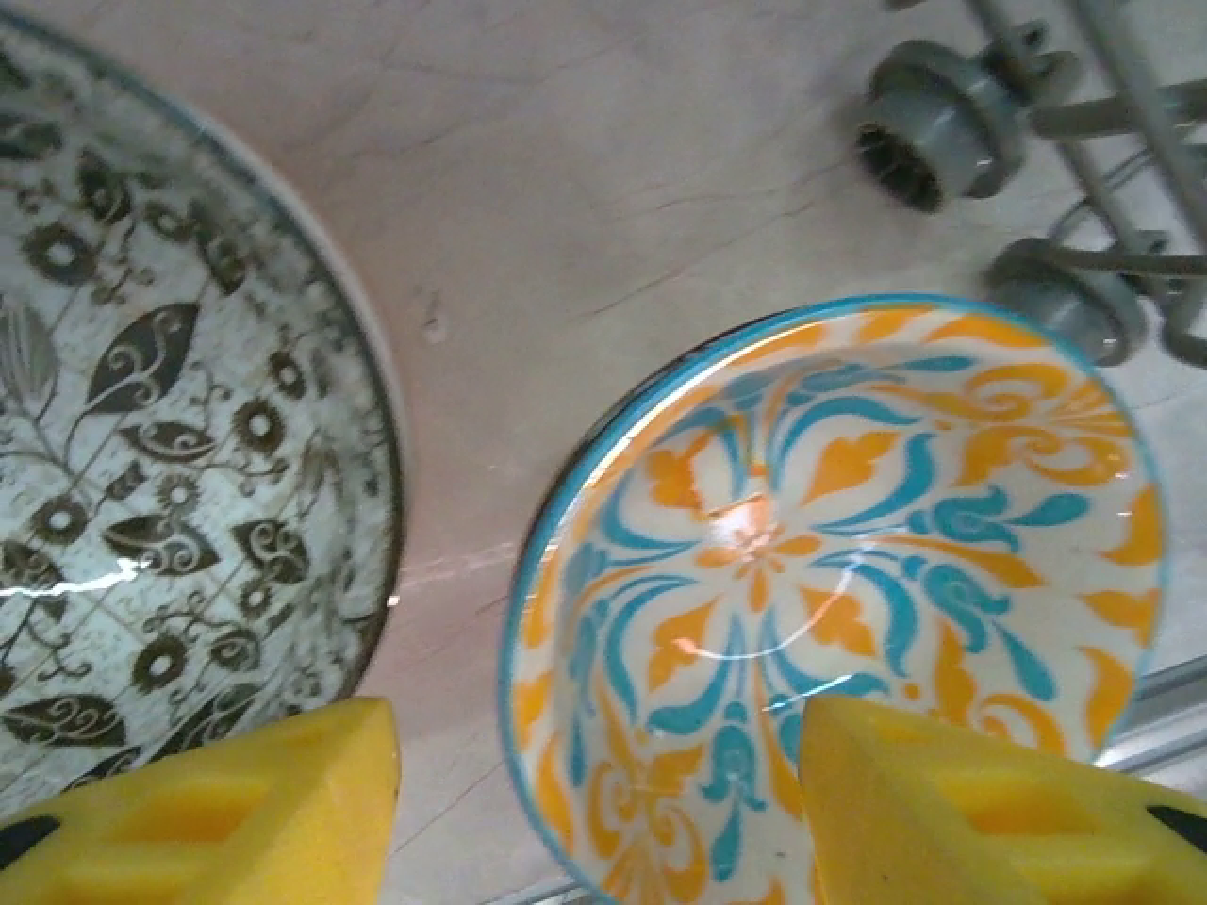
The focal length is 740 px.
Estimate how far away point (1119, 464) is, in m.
0.128
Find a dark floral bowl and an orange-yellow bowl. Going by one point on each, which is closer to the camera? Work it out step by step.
Dark floral bowl: pixel (153, 434), depth ≈ 13.8 cm
Orange-yellow bowl: pixel (830, 587), depth ≈ 17.1 cm
Comparison: 13.8 < 17.1
Closer: dark floral bowl
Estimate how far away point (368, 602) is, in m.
0.108
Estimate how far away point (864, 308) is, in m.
0.107
